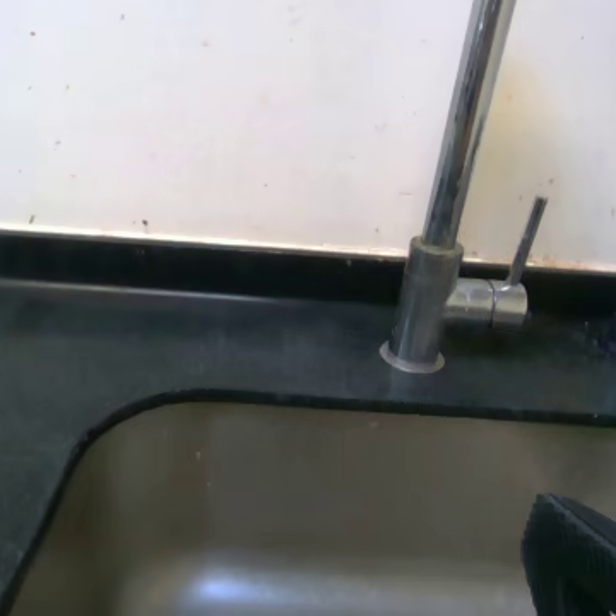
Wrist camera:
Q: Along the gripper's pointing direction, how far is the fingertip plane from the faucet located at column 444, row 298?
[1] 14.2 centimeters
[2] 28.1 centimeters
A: [2] 28.1 centimeters
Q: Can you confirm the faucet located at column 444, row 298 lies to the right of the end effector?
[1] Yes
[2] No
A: [1] Yes
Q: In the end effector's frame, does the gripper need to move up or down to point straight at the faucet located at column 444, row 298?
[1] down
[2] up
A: [1] down
